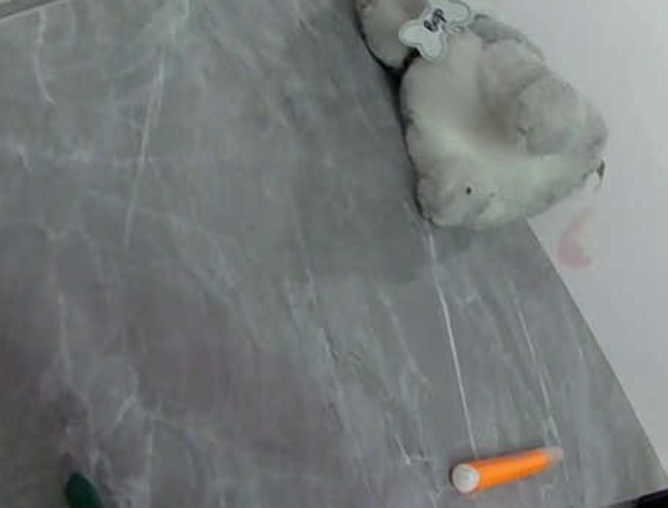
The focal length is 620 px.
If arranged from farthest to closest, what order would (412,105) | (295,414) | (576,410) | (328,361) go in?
(576,410)
(412,105)
(328,361)
(295,414)

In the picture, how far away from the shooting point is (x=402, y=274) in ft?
1.172

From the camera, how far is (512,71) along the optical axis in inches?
14.41

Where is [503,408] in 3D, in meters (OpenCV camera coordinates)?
(0.110, 0.100, 0.385)

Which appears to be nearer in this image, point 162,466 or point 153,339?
point 162,466

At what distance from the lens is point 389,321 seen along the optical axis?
32.7cm

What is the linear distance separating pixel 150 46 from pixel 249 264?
0.377 feet

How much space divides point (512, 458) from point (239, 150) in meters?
0.231

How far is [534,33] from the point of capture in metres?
0.491

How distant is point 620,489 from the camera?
499 millimetres

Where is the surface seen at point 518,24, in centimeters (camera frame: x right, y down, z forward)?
(15.5, -20.1, 49.2)

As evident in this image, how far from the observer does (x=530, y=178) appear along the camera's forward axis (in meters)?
0.417

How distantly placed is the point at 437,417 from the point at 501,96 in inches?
7.82

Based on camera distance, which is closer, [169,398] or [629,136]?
[169,398]

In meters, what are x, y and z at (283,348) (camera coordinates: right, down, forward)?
(-0.022, 0.039, 0.258)

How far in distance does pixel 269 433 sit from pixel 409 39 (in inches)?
11.28

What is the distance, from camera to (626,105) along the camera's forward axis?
1.603ft

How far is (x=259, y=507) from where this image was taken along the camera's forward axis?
8.37 inches

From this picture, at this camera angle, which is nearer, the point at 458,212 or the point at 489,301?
the point at 458,212

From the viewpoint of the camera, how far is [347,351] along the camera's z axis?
290 millimetres

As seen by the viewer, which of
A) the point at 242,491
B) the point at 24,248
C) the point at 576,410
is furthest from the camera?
the point at 576,410

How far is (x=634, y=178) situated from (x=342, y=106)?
0.977 feet

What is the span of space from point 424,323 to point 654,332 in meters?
0.356
